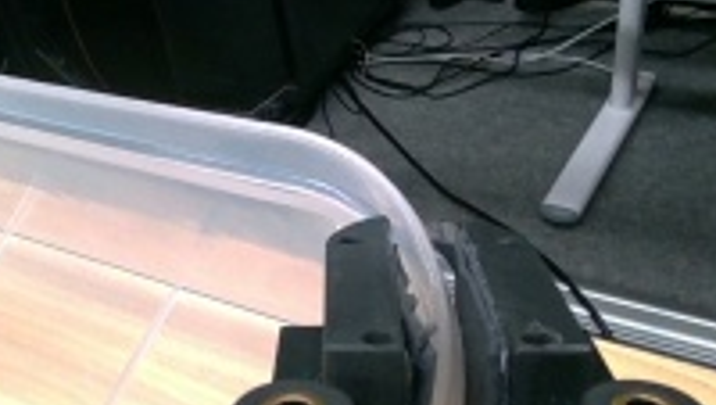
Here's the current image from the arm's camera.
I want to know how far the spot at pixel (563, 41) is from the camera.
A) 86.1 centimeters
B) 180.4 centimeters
B) 180.4 centimeters
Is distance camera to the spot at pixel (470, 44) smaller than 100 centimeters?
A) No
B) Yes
A) No
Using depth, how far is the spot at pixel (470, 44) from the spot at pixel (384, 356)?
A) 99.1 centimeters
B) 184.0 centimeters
B) 184.0 centimeters
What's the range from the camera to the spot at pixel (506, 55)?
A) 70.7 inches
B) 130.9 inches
A) 70.7 inches
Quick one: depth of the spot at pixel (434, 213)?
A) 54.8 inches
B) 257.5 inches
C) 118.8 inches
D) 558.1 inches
A) 54.8 inches
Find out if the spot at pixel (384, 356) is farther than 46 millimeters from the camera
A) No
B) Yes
B) Yes
